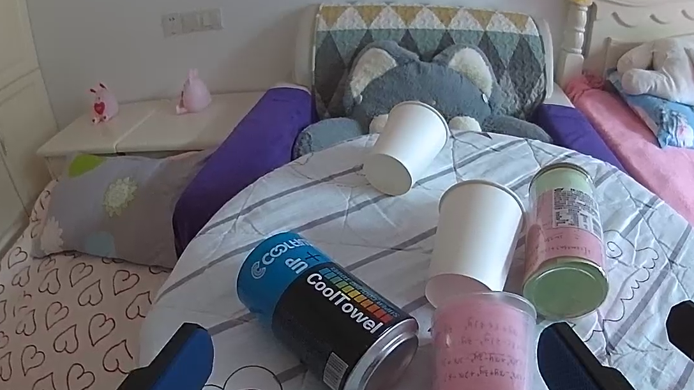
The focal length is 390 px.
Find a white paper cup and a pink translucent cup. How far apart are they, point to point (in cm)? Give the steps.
White paper cup: pixel (414, 133), depth: about 39.4 cm
Pink translucent cup: pixel (482, 332), depth: about 20.2 cm
Gap in the image plane: about 14.7 cm
Depth gap = 39.4 - 20.2 = 19.2 cm
Straight-line distance = sqrt(gap in the image plane^2 + depth gap^2) = sqrt(14.7^2 + 19.2^2) = 24.2 cm
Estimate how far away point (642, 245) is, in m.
0.332
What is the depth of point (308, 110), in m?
1.032
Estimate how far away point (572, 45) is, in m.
1.076
